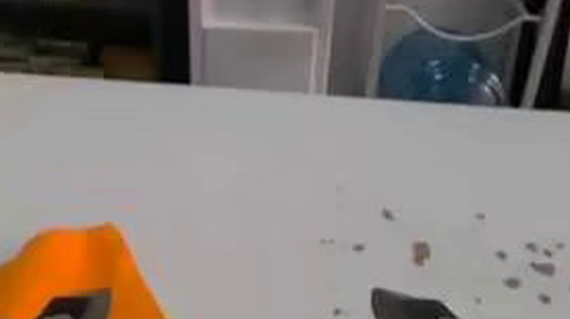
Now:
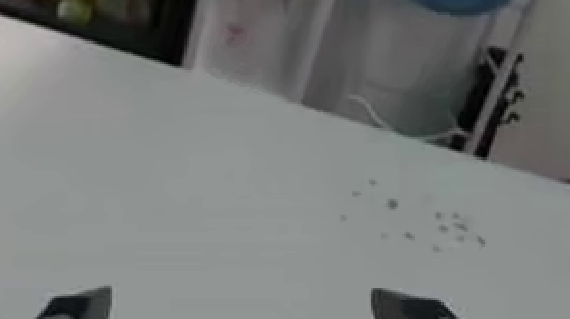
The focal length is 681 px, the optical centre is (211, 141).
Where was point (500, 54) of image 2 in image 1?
out of view
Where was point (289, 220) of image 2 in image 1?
out of view
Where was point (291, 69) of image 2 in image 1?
out of view
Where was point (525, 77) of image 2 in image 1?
out of view
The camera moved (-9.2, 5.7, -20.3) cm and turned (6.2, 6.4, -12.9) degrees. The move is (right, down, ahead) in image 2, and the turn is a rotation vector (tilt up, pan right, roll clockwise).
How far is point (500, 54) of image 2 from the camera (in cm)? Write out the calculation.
Match in image 1: out of view, so can't triangulate
Estimated depth ≈ 177.3 cm
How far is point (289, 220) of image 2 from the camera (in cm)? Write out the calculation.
Match in image 1: out of view, so can't triangulate
Estimated depth ≈ 46.9 cm
